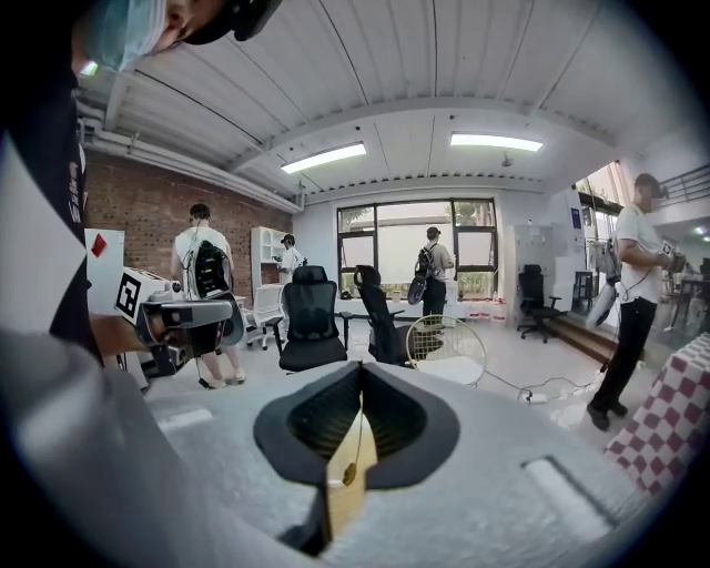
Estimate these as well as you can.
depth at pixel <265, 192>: 2.94 m
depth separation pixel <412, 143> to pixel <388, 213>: 1.72 m
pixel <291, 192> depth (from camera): 3.80 m
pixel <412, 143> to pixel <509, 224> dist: 2.67 m
